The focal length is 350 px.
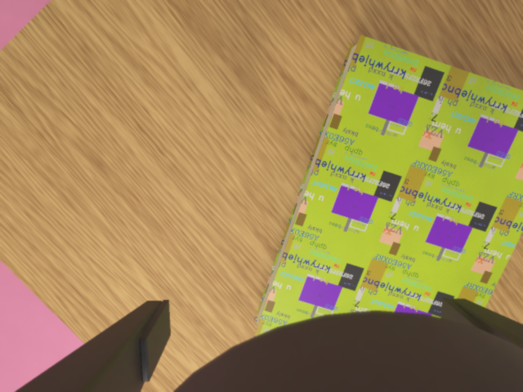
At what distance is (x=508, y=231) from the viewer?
0.674 feet

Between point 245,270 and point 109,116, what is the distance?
5.15 inches

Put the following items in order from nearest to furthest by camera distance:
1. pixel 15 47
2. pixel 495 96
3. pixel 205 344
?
pixel 495 96, pixel 15 47, pixel 205 344

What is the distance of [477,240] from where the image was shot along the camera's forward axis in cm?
20.7

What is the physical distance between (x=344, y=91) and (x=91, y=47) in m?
0.151

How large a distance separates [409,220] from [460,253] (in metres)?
0.037

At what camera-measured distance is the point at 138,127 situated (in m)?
0.219

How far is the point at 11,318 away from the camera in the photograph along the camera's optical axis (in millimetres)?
249

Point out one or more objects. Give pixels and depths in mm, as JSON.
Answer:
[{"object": "book", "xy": [402, 193], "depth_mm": 202}]

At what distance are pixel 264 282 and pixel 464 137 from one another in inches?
5.89

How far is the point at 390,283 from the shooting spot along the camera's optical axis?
0.213 meters

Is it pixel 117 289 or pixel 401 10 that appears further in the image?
pixel 117 289

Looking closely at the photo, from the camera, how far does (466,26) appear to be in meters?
0.204

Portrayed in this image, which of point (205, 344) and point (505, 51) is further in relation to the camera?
point (205, 344)

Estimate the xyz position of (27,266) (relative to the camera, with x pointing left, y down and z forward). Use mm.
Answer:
(159, 48, 240)

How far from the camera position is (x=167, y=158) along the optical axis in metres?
0.223

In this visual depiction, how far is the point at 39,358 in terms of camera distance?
0.838ft

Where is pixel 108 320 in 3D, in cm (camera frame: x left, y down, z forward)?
(10.8, 8.8, 24.8)
